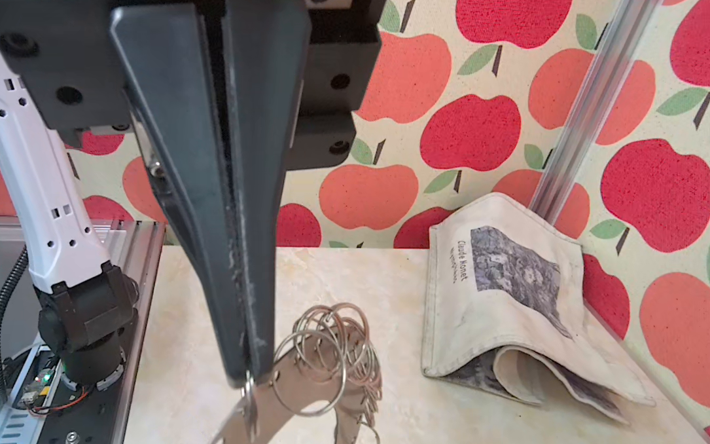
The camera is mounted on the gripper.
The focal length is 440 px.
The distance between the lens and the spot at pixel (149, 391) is 18.9 inches.
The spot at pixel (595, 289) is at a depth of 32.1 inches.
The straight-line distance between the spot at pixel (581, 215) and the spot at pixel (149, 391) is 30.4 inches.
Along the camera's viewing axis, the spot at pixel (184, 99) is 3.7 inches out.
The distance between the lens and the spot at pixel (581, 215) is 33.8 inches.
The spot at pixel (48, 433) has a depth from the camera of 16.0 inches.
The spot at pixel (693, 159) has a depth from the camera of 26.8 inches.
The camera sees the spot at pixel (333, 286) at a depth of 27.7 inches.
